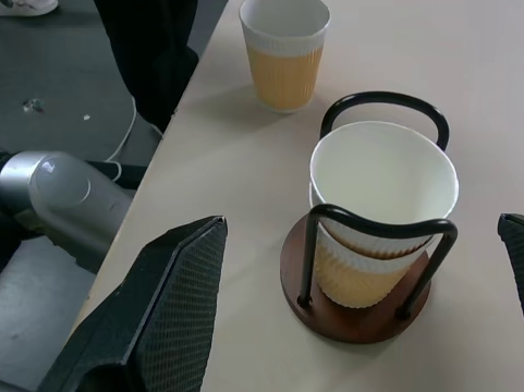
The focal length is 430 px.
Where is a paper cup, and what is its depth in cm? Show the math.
Position in the image: (283, 21)
Opposite edges: (247, 51), (321, 51)
Span in the image = 321 - 247 = 74 px
Physical span ≈ 6.1 cm
Distance = focal length * physical span / span in the image = 430 * 6.1 / 74 = 35.4 cm
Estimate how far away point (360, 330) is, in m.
0.270
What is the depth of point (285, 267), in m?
0.294
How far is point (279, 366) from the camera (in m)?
0.266
